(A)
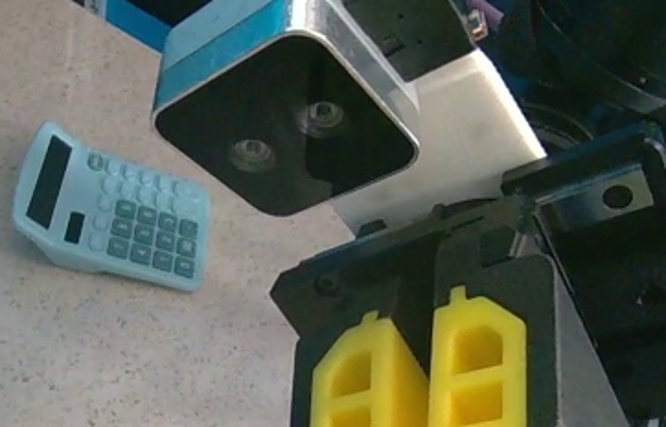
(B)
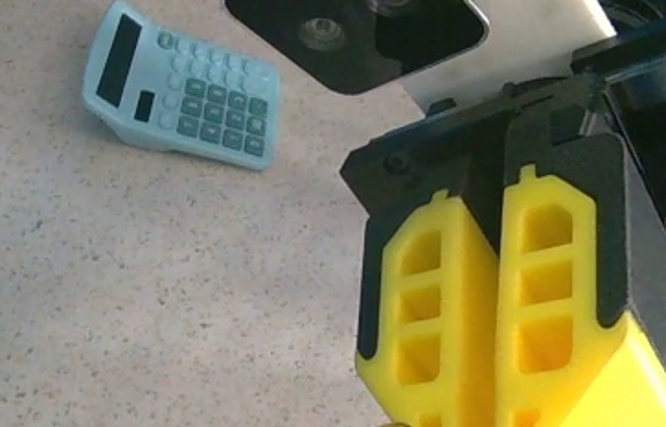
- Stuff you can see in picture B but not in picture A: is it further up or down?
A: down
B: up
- A
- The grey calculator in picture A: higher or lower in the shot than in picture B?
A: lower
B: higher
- A
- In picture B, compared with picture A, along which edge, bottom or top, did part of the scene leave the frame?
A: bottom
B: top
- B
